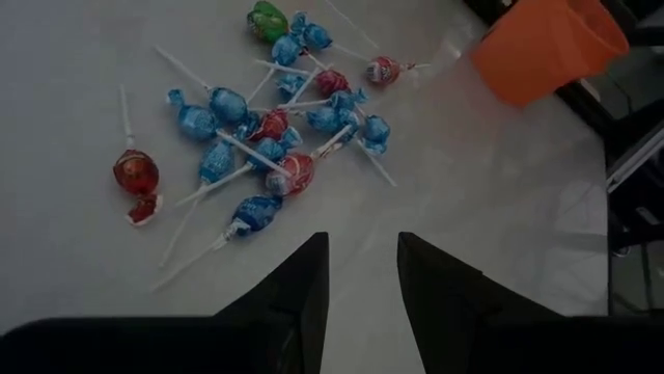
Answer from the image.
> Question for the scene: gripper goes 100 millimeters ahead in its facing direction — is the green candy still beyond it? True or false?
True
> Side of the green candy with respect to the end effector: left or right?
From the hand's current position, the green candy is to the left.
> Does the hand have to go higher or lower in its camera image to point at the green candy?
From the wrist cam's viewpoint, getting the tool on the green candy means going up.
